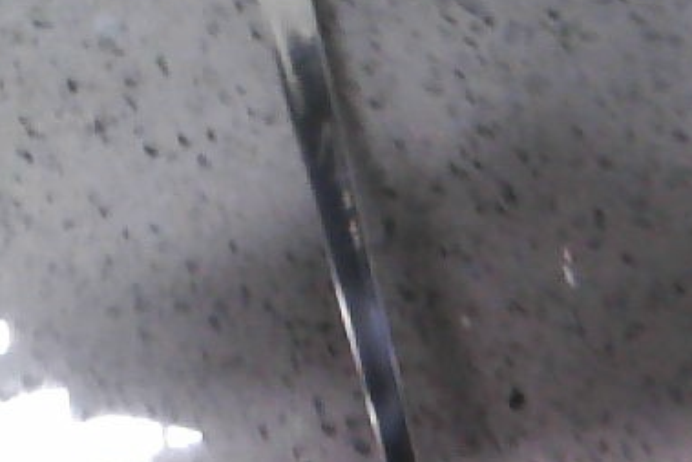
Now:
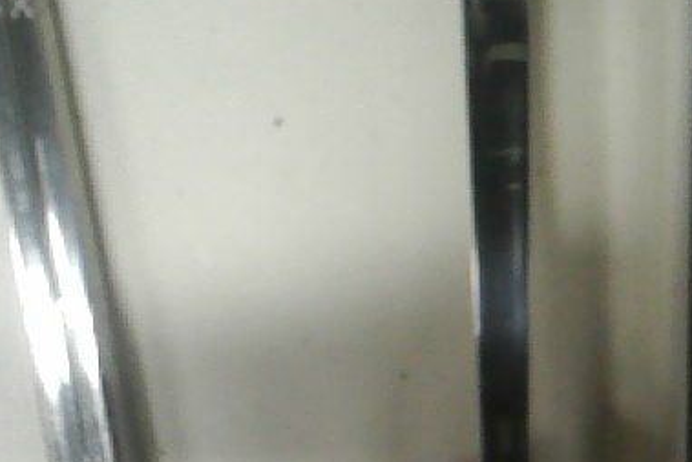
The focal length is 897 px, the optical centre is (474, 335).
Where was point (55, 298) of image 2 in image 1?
out of view
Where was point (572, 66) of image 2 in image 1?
out of view
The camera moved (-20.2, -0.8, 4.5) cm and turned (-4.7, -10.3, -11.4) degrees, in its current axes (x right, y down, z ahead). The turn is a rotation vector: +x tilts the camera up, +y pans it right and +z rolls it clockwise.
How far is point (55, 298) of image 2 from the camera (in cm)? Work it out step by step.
Same point in image 1: out of view, so can't triangulate
Depth ~ 12.4 cm
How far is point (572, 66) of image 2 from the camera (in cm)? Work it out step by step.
Same point in image 1: out of view, so can't triangulate
Depth ~ 11.2 cm
